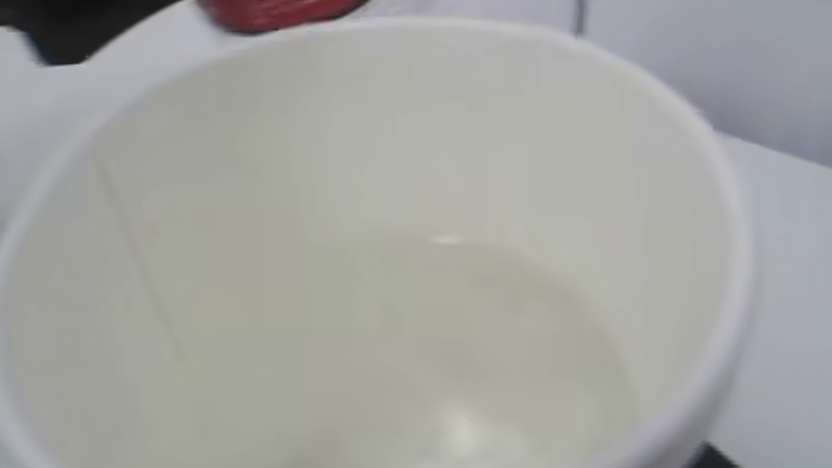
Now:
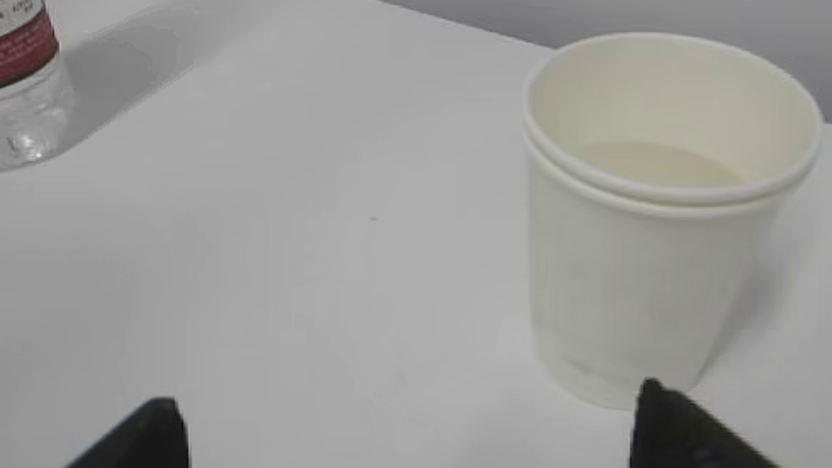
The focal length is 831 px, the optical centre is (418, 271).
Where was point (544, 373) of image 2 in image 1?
out of view
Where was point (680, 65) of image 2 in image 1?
out of view
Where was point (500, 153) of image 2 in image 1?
out of view
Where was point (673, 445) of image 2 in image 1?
on the gripper
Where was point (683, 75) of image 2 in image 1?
out of view
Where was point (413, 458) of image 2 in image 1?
out of view
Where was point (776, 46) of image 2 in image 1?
out of view
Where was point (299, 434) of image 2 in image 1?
out of view
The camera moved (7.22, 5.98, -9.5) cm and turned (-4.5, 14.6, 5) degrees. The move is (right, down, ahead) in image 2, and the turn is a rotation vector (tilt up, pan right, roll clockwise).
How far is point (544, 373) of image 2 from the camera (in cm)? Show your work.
Match in image 1: out of view, so can't triangulate
Depth by eye ~ 26.0 cm
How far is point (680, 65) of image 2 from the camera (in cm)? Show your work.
Match in image 1: out of view, so can't triangulate
Depth by eye ~ 23.5 cm
